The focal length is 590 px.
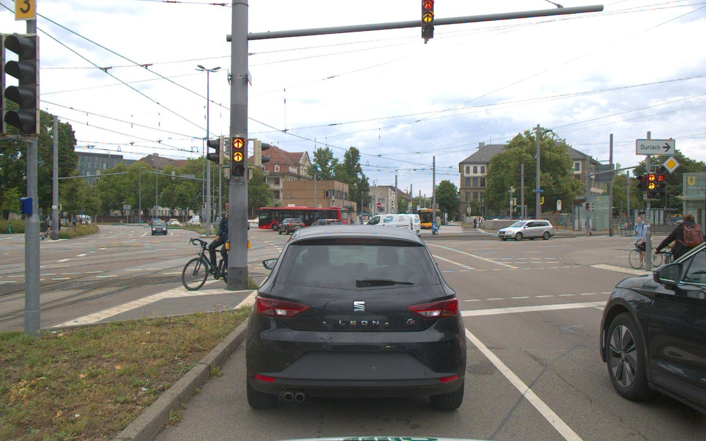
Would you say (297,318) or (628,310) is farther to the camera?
(628,310)

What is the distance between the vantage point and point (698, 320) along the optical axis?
167 inches

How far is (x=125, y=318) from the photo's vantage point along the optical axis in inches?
360

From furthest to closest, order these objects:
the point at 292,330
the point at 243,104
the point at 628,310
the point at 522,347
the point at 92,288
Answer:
the point at 92,288
the point at 243,104
the point at 522,347
the point at 628,310
the point at 292,330

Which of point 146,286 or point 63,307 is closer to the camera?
point 63,307

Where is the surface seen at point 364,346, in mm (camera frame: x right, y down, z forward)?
(37, 858, 4118)

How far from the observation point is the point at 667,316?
15.2 ft

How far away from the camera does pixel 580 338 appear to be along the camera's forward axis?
7.93 metres

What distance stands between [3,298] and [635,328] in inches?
481

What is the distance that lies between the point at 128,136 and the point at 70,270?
1069cm

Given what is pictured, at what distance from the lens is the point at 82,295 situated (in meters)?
12.8

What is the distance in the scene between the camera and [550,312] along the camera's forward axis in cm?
1044

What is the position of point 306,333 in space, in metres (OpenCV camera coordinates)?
(-0.36, 0.78, 4.17)

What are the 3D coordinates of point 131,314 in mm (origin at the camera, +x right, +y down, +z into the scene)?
(-3665, 1498, 9574)

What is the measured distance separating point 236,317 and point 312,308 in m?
4.62

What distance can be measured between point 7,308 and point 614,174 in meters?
50.7

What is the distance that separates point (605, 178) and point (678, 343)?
52.4 metres

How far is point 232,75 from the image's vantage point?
42.4 ft

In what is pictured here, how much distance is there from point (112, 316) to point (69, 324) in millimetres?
743

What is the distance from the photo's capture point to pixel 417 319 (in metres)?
4.22

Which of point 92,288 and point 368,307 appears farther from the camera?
point 92,288

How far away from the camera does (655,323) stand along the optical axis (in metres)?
4.74

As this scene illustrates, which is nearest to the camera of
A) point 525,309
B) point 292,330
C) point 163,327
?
point 292,330
